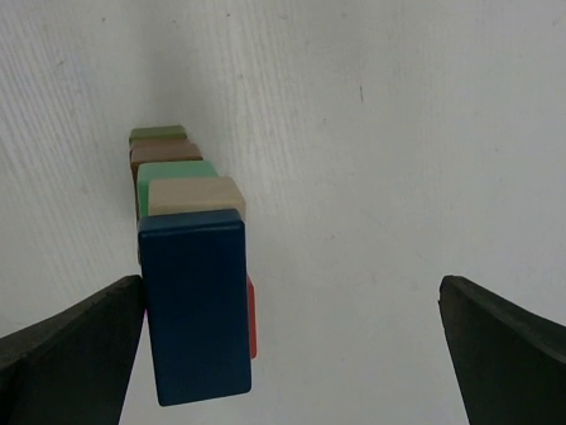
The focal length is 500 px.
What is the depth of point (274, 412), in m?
0.370
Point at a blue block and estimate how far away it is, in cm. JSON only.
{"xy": [192, 251], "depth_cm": 14.0}
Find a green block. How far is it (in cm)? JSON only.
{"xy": [153, 171], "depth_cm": 18.9}
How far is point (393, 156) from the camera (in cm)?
33.1
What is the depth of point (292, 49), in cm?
29.1
